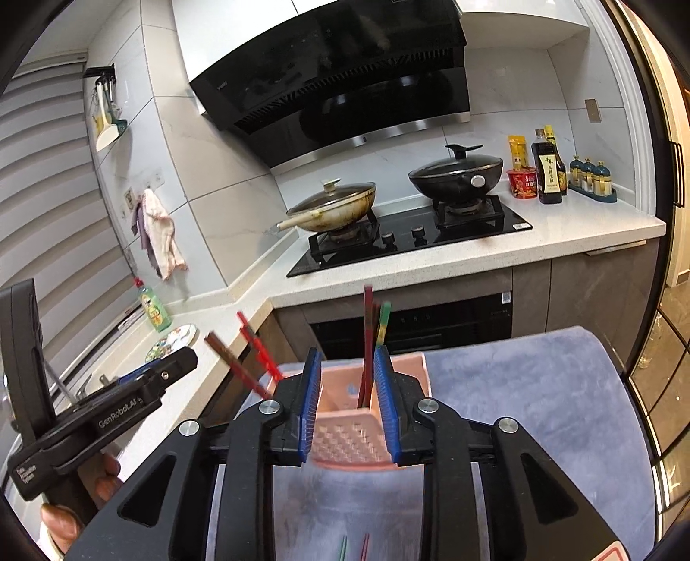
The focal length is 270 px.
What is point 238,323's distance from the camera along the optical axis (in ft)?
2.189

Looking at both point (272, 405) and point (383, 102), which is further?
point (383, 102)

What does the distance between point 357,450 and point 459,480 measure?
0.265 metres

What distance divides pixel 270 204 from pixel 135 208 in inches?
23.28

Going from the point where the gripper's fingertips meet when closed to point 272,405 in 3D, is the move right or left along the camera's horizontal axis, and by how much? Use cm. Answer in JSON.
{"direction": "left", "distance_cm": 2.5}

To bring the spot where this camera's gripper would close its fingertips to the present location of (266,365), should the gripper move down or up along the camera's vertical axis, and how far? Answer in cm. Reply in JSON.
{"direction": "down", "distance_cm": 5.5}

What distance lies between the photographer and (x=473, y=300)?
64.5 centimetres

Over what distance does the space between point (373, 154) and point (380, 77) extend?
0.361 metres

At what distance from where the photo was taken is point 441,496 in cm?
4.6

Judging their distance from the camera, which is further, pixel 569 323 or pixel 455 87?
pixel 455 87

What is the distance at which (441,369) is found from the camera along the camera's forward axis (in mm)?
410

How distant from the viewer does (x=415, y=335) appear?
74.3cm

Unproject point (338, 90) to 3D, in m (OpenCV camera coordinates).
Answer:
(-0.028, -0.713, 0.762)

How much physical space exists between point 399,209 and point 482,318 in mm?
626

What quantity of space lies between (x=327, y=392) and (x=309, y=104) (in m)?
0.963

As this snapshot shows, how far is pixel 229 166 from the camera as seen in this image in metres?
0.860

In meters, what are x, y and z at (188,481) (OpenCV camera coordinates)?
(-0.041, 0.050, 0.047)

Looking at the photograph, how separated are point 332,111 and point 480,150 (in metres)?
0.627

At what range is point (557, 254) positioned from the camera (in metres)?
0.506

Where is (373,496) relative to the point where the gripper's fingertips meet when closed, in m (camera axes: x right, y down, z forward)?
(0.032, 0.221, 0.131)

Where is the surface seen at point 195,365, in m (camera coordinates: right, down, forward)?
(-0.113, 0.056, 0.171)

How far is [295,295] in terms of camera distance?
736 millimetres

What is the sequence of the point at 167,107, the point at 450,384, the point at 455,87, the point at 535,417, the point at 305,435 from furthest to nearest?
the point at 455,87, the point at 167,107, the point at 450,384, the point at 535,417, the point at 305,435

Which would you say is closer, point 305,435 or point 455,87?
point 305,435

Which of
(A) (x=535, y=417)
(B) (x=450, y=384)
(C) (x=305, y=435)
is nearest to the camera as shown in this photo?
(C) (x=305, y=435)

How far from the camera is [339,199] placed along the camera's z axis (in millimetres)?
771

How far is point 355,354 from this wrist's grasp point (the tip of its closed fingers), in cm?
71.8
